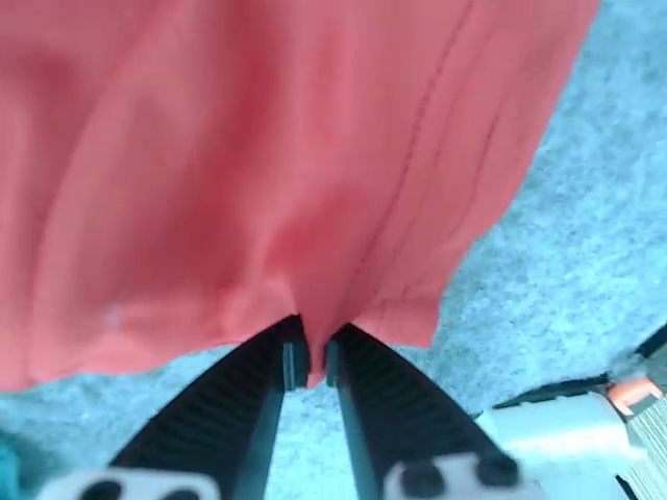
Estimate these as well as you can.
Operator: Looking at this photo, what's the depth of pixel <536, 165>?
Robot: Roughly 121 millimetres.
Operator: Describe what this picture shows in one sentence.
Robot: A dark two-fingered gripper pinches the edge of a piece of red fabric lying on a light blue, mottled surface, with a pale object and an orange piece at the lower right.
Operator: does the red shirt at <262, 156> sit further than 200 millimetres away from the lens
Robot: No
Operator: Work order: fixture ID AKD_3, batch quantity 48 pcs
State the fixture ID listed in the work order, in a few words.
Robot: Fixture ID AKD_3
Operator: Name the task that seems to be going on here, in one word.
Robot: Folding
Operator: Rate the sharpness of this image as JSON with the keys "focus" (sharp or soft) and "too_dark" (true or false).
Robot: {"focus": "soft", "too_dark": false}
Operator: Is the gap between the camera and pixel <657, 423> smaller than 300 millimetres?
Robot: Yes
